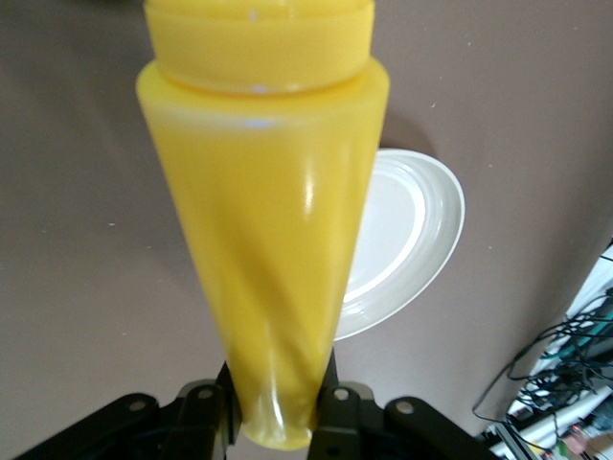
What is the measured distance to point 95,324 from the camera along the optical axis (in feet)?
0.892

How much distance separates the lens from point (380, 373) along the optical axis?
51.2 centimetres

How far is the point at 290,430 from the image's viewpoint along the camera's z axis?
12.2cm

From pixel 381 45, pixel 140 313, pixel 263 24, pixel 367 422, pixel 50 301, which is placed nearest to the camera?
pixel 263 24

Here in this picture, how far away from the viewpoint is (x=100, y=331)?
10.92 inches

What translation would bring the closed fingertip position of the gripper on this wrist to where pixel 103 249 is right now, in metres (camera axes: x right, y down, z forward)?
(-0.120, -0.048, 0.072)

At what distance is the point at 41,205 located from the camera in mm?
204

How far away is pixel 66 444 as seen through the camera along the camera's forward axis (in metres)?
0.094

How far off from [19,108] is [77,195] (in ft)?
0.168

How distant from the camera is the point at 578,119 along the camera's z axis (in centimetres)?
32.6

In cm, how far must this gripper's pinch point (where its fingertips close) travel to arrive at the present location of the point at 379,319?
21.6

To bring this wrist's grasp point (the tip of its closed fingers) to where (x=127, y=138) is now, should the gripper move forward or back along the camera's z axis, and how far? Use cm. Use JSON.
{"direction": "forward", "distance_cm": 3.6}

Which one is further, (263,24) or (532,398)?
(532,398)

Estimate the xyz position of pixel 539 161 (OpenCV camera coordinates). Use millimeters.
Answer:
(216, -65, 344)

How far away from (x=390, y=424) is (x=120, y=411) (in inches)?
3.07

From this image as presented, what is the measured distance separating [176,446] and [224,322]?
1.21 inches

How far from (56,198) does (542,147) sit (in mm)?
379

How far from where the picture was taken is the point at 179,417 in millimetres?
105

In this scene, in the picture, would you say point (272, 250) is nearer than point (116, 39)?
Yes

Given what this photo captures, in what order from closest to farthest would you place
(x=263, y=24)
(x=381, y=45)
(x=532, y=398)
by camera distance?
(x=263, y=24) → (x=381, y=45) → (x=532, y=398)

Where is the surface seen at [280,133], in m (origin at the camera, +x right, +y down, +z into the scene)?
(-0.006, -0.021, 0.081)

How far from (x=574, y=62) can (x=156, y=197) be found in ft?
1.053

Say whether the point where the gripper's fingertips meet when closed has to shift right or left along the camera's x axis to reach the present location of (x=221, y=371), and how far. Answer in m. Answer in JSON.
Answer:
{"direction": "left", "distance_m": 0.021}

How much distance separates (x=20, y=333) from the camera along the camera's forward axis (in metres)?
0.253

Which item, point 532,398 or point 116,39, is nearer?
point 116,39

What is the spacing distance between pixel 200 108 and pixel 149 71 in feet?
0.072

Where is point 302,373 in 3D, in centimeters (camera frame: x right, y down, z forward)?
(-0.2, 4.2, 11.0)
